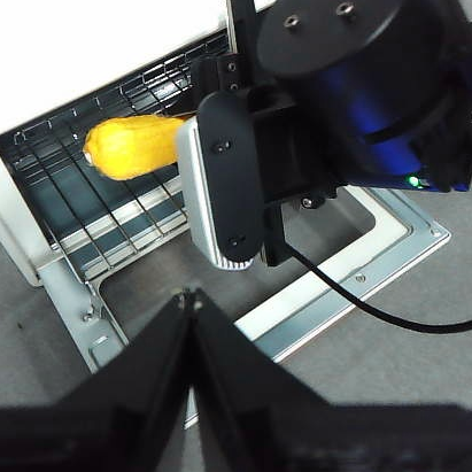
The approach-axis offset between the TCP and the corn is 6 inches.
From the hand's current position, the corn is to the left.
